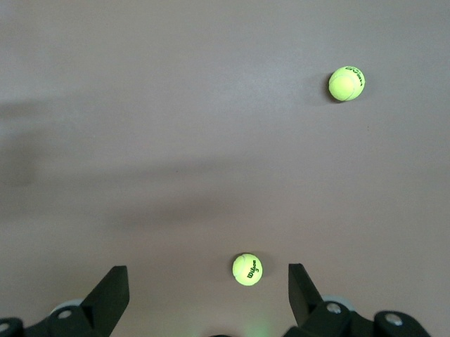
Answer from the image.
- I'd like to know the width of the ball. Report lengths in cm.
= 6.8
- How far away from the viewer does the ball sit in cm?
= 60.0
